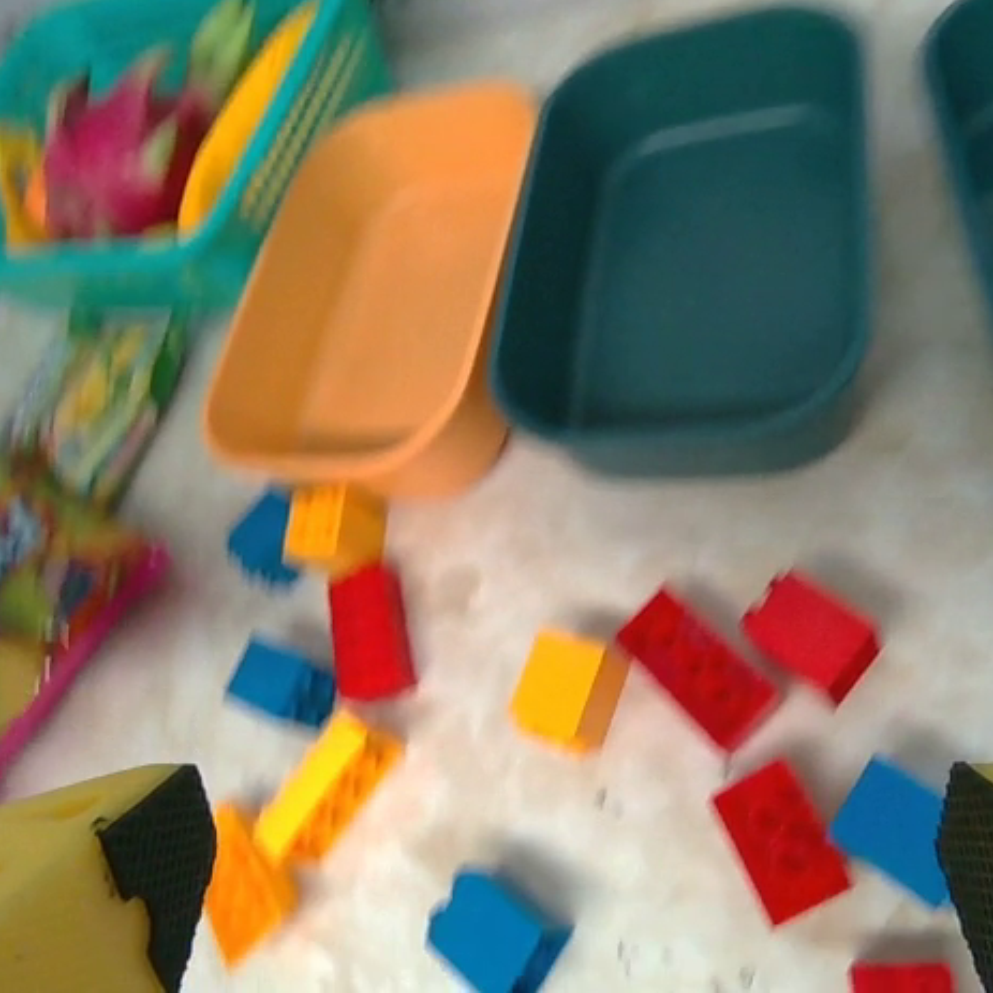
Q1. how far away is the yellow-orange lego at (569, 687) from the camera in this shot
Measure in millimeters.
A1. Approximately 336 millimeters.

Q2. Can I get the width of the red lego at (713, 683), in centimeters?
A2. About 3.0 centimeters across.

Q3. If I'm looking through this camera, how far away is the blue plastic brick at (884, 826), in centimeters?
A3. About 27.4 centimeters.

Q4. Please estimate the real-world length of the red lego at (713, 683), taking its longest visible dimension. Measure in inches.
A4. That's around 2.6 inches.

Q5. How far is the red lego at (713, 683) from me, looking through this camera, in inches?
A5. The depth is 12.8 inches.

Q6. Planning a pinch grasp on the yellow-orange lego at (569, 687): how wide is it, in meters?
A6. Maybe 0.041 meters.

